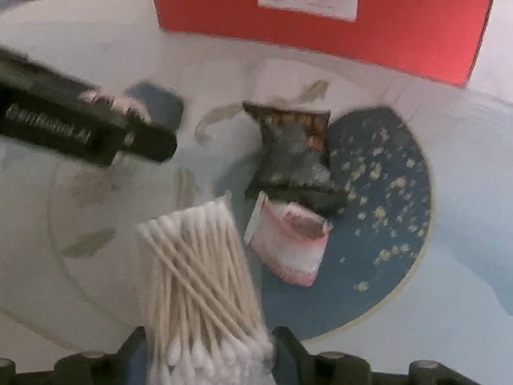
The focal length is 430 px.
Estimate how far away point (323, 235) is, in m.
0.20
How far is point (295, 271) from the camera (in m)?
0.20
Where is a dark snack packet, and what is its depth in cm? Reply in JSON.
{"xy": [292, 172], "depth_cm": 22.9}
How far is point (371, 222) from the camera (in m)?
0.23
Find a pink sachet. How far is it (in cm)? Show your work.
Pixel: (286, 235)
Endpoints: (274, 272), (298, 204)
Span in the image = sqrt((298 - 274)^2 + (272 - 204)^2) = 72 px
Physical span: about 3.7 cm
Depth = focal length * physical span / span in the image = 430 * 3.7 / 72 = 22.1 cm
